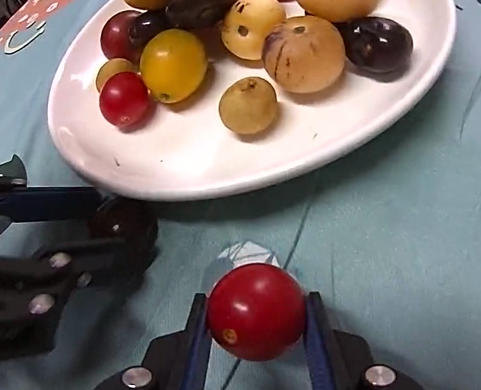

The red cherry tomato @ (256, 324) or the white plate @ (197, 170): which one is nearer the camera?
The red cherry tomato
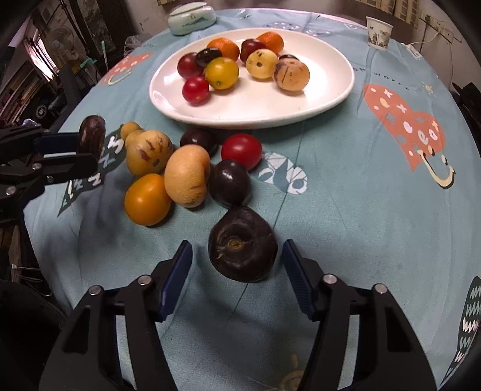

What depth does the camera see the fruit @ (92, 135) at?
9.5 cm
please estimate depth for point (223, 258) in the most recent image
10.7 cm
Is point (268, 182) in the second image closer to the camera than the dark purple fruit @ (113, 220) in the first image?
Yes
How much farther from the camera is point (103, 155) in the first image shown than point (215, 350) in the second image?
10.4 cm
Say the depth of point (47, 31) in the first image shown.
35.8 cm
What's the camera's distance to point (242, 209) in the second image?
11.9 cm
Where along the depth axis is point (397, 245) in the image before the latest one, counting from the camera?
14.4 cm
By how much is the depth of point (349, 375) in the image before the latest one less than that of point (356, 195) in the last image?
5.3 cm
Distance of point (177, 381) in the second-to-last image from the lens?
7.8 cm
